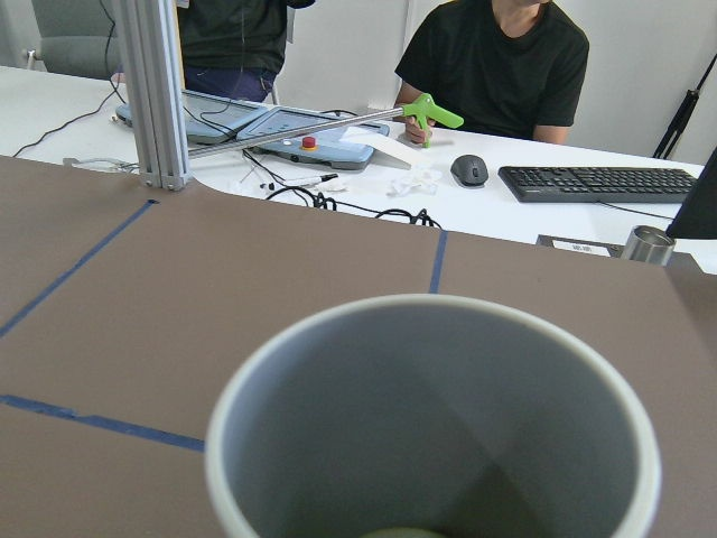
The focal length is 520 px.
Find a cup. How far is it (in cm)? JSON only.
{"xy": [397, 415], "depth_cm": 14.4}
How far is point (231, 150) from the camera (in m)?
1.102
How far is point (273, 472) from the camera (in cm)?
12.6
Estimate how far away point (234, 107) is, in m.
1.247
